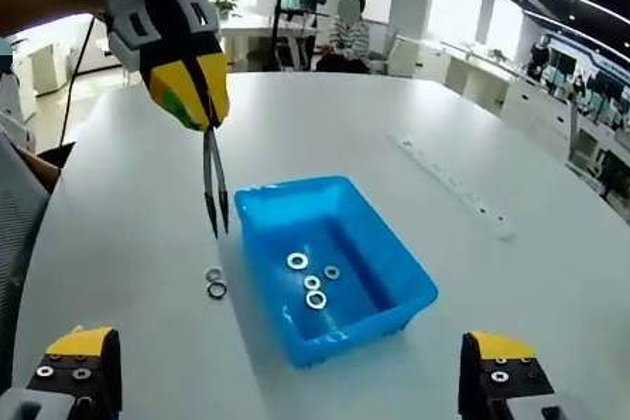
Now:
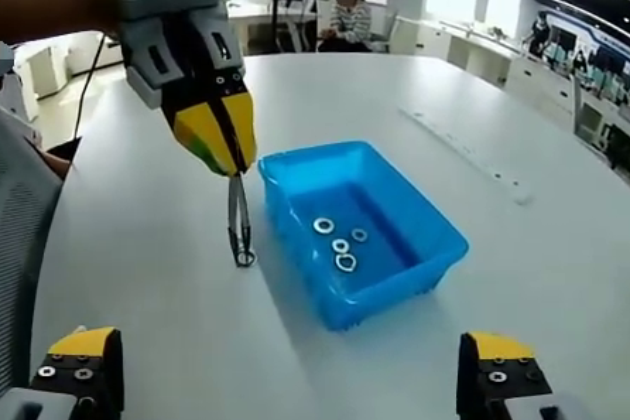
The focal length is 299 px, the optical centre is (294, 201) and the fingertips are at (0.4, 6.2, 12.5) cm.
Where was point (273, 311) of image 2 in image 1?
[241, 345]
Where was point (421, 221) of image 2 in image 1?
[394, 263]
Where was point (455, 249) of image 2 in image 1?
[425, 295]
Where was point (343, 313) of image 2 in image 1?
[307, 355]
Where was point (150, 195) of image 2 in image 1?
[134, 213]
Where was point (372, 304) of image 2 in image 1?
[337, 347]
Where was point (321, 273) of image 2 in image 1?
[288, 313]
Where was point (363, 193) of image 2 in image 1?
[340, 228]
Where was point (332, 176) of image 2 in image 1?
[309, 210]
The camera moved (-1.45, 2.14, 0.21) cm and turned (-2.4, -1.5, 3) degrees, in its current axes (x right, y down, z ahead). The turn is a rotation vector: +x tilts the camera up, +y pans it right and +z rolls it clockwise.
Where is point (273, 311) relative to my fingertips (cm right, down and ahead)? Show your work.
Same point in image 1: (241, 345)
Lens distortion: too large to triangulate
Depth by eye ≈ 21.4 cm
Right of the camera ≈ -1.6 cm
Down from the camera ≈ 8.3 cm
From the fingertips = (right, down, depth) - fingertips = (-1.6, 8.3, 21.4) - (0.4, 6.2, 12.5) = (-2.0, 2.1, 8.9) cm
Between the fingers? no
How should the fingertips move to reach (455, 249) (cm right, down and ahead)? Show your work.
Same point in image 1: (425, 295)
Lens distortion: too large to triangulate
Depth by eye ≈ 19.8 cm
Right of the camera ≈ 12.0 cm
Down from the camera ≈ 3.6 cm
From the fingertips = (right, down, depth) - fingertips = (12.0, 3.6, 19.8) - (0.4, 6.2, 12.5) = (11.6, -2.6, 7.3) cm
Between the fingers? no
